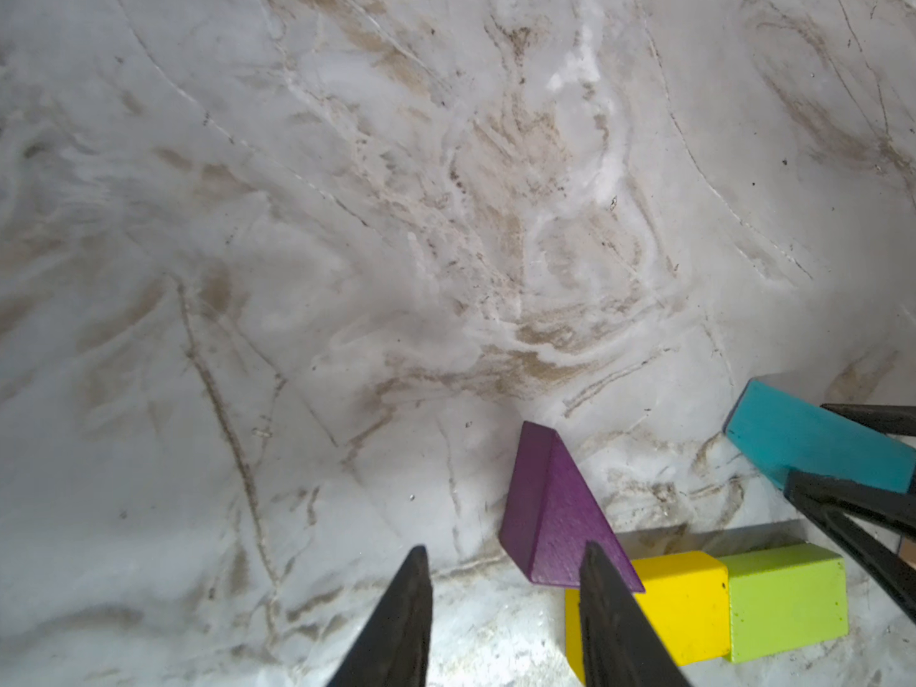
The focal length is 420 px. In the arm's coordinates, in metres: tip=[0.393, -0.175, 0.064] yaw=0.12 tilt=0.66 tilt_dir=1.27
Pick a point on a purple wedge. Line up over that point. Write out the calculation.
Purple wedge: pixel (553, 517)
Where the gripper would land: (460, 503)
Error right in the image ≈ 0.021 m
Error up in the image ≈ 0.001 m
Image right, in the arm's axes = (cos(yaw), sin(yaw)) = (cos(0.12), sin(0.12)) = (0.993, 0.120)
Image up, in the arm's axes = (-sin(yaw), cos(yaw)) = (-0.120, 0.993)
Move = error right * image right + error up * image up = 0.021 * (0.993, 0.120) + 0.001 * (-0.120, 0.993) = (0.021, 0.004) m
Goal = tip + move = (0.393, -0.175) + (0.021, 0.004) = (0.414, -0.171) m
Length of the move = sqrt(0.021^2 + 0.004^2) = 0.021 m
Lined up already (within 0.02 m)? 0.021 >= 0.02, so no
